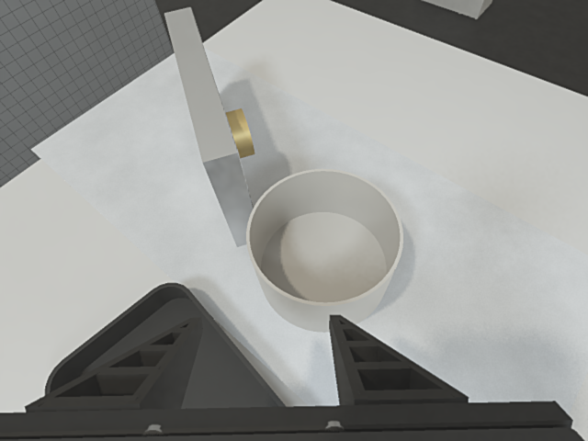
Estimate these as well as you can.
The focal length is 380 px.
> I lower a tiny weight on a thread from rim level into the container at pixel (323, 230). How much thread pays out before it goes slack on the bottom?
51 millimeters
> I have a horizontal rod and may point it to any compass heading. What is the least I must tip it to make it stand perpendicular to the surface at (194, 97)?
90°
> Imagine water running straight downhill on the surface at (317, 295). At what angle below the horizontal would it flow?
0°
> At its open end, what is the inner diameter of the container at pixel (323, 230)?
92 millimeters
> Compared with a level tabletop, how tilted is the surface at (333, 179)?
90°
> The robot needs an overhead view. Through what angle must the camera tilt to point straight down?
31°
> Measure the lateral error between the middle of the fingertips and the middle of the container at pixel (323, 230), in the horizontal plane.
81 millimeters
